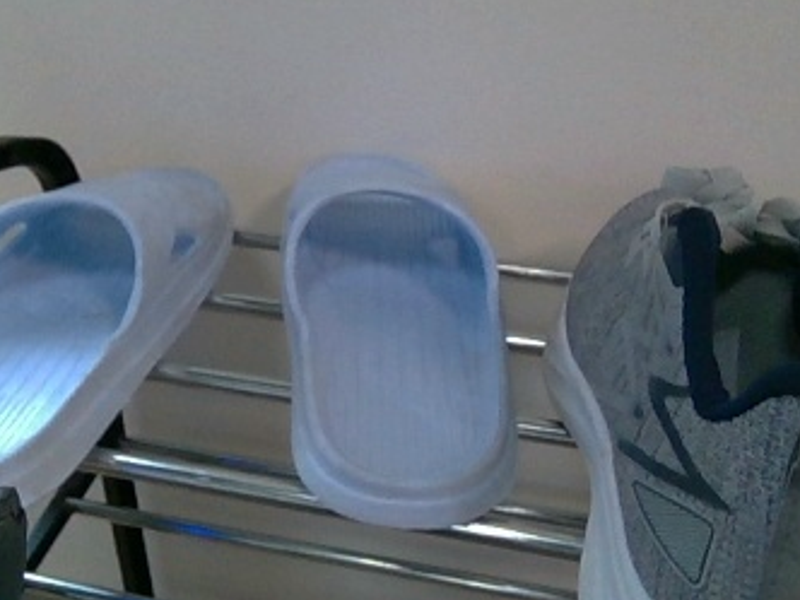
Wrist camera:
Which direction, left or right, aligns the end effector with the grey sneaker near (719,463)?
right

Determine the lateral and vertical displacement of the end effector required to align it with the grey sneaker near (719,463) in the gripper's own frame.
7.9 centimeters right; 7.5 centimeters down

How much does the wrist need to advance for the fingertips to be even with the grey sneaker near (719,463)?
10.0 centimeters

